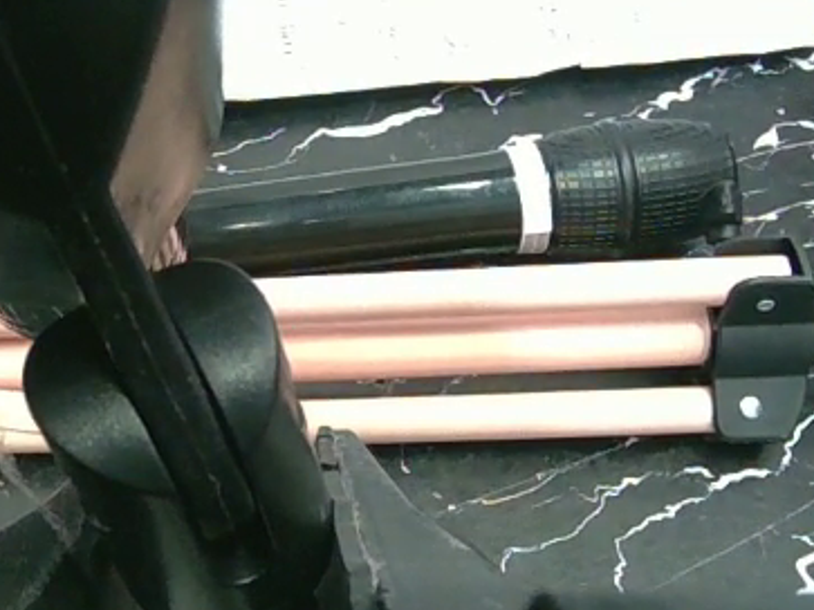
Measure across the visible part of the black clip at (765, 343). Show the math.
True span ~ 5.6 cm
Edge pixels: (765, 241), (765, 440)
Span in pixels = 440 - 241 = 199 px
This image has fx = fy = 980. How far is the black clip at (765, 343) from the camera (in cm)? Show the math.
Distance from the camera = focal length * true span / span in pixels = 980 * 5.6 / 199 = 27.6 cm
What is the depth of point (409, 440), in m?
0.284
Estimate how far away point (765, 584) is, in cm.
3.3
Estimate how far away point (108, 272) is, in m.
0.079
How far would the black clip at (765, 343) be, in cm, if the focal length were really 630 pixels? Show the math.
Distance from the camera = focal length * true span / span in pixels = 630 * 5.6 / 199 = 17.7 cm
